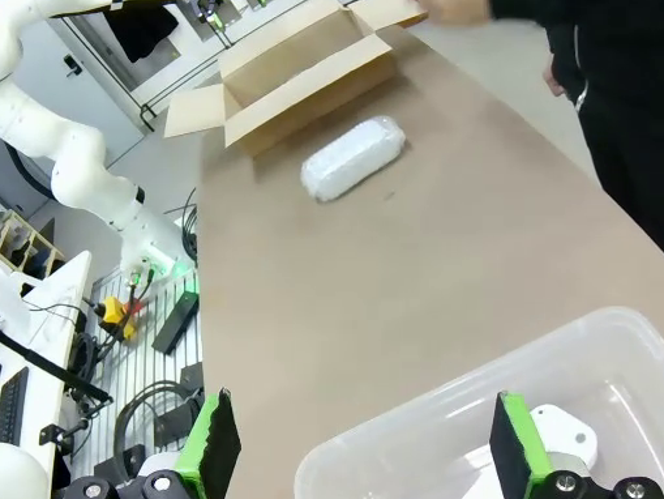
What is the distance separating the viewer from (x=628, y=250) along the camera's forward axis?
0.460m

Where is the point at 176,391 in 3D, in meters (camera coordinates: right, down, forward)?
(-0.293, 0.264, 0.831)

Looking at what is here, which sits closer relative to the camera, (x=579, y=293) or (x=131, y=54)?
(x=579, y=293)

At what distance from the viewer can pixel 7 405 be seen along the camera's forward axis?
3.390 feet

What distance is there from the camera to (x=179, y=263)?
110.4 centimetres

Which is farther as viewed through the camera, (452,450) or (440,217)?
(440,217)

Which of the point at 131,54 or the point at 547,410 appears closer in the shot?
the point at 547,410

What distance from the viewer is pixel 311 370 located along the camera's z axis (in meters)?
0.572

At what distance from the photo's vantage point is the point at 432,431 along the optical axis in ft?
1.288

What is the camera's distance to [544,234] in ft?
1.738

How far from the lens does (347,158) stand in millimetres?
721

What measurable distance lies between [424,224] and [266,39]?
0.748 meters

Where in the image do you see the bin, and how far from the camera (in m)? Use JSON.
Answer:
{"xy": [467, 382], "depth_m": 0.357}

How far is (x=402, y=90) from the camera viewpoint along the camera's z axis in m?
0.873

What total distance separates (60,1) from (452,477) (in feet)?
3.365

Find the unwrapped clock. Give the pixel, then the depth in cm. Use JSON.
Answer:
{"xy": [564, 431], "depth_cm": 33.9}

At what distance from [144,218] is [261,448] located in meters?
0.690

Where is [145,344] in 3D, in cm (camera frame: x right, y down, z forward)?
(-42.4, 21.2, 100.4)

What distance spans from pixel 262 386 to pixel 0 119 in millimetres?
777
